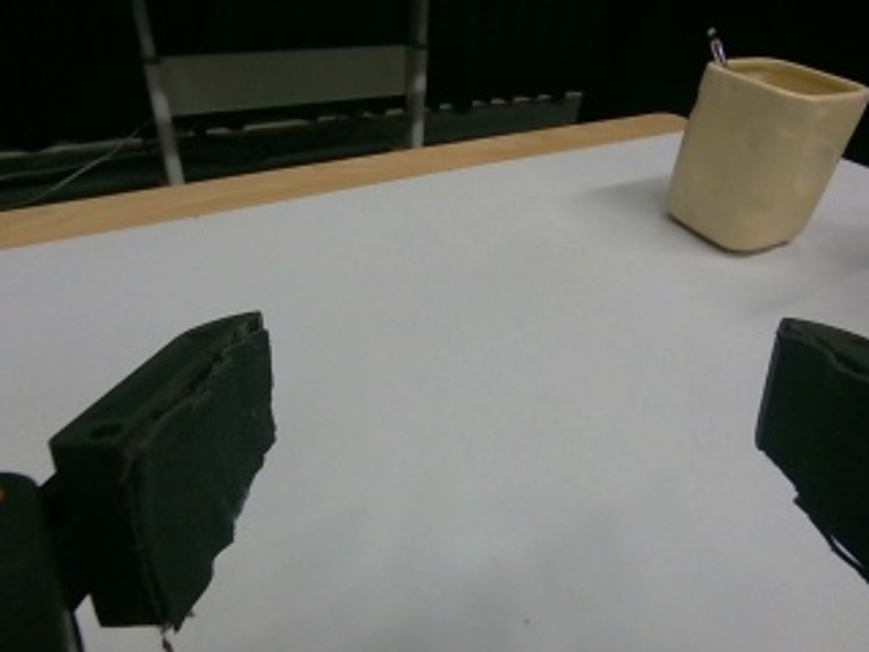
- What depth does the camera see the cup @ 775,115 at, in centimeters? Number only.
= 35.4
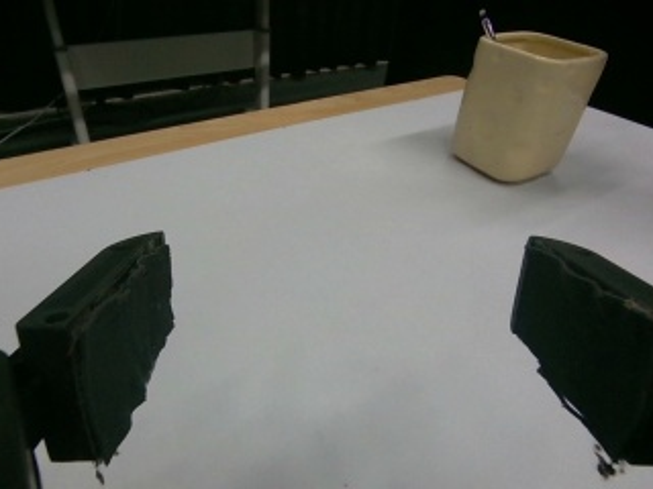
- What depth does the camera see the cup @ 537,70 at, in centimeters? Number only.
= 33.8
